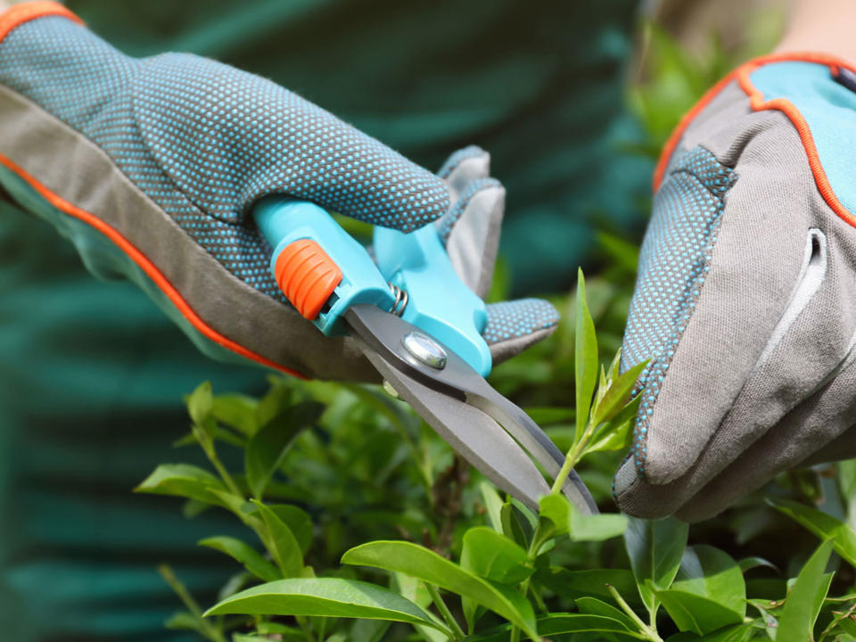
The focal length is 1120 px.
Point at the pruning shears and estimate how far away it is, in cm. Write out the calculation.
Location: (414, 335)
Endpoints: (277, 196), (585, 512)
Size in the image = sqrt((585 - 277)^2 + (512 - 196)^2) = 441 px
True size: about 11.7 cm
Distance from the camera = focal length * true size / size in the image = 1120 * 11.7 / 441 = 29.7 cm
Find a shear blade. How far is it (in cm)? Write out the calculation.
Location: (465, 412)
Endpoints: (348, 312), (590, 514)
Size in the image = sqrt((590 - 348)^2 + (514 - 312)^2) = 315 px
True size: about 8.1 cm
Distance from the camera = focal length * true size / size in the image = 1120 * 8.1 / 315 = 28.8 cm
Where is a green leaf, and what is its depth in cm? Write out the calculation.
Location: (323, 601)
Endpoints: (210, 608), (440, 628)
Size in the image = sqrt((440 - 210)^2 + (628 - 608)^2) = 231 px
True size: about 5.6 cm
Distance from the camera = focal length * true size / size in the image = 1120 * 5.6 / 231 = 27.2 cm
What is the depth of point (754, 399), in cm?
28.7
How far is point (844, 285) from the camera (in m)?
0.295
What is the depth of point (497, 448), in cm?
28.4
